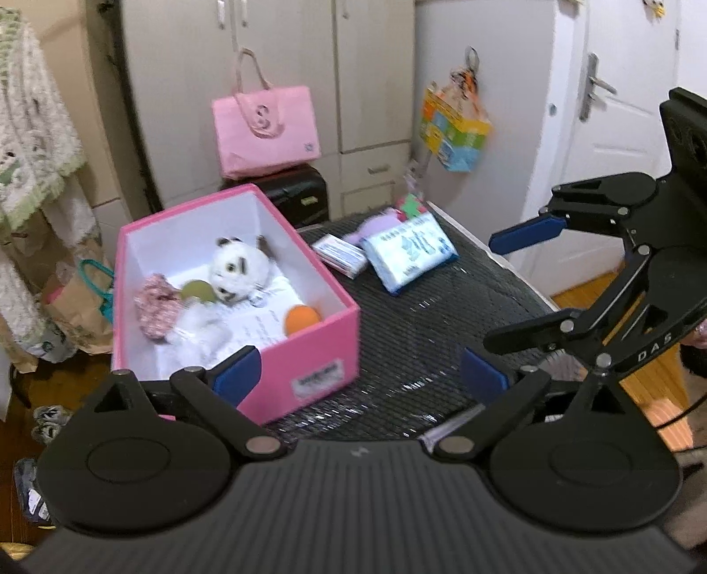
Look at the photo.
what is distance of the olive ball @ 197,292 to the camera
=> Roughly 36.8 centimetres.
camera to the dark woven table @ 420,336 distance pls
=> It's roughly 38.0 centimetres from the lens.
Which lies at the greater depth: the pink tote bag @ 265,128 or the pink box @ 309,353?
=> My answer is the pink tote bag.
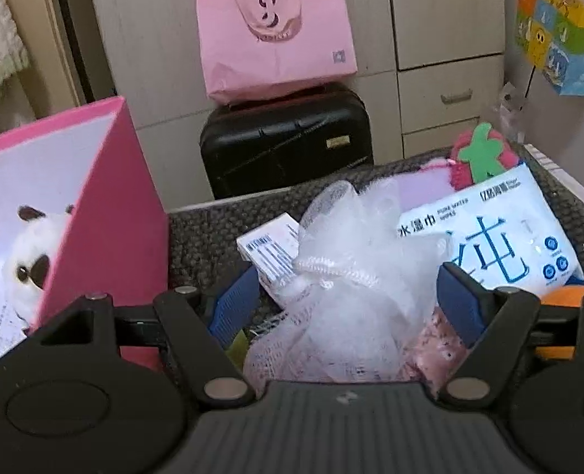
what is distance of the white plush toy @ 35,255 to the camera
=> Roughly 20.4 centimetres.
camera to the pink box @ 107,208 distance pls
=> It's roughly 18.7 centimetres from the lens.
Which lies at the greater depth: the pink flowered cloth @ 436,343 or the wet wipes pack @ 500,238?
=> My answer is the wet wipes pack.
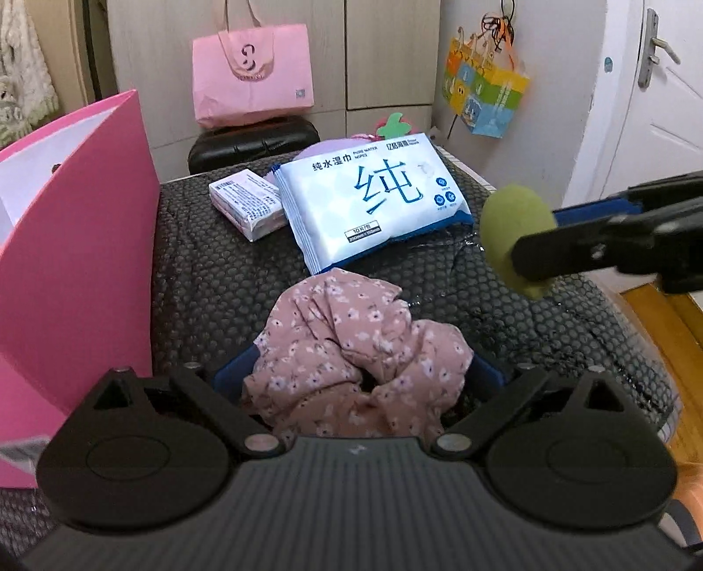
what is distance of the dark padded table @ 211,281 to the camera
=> Roughly 20.1 centimetres.
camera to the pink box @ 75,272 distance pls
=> It's roughly 8.6 centimetres from the lens.
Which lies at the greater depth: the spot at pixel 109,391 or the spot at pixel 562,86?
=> My answer is the spot at pixel 562,86.
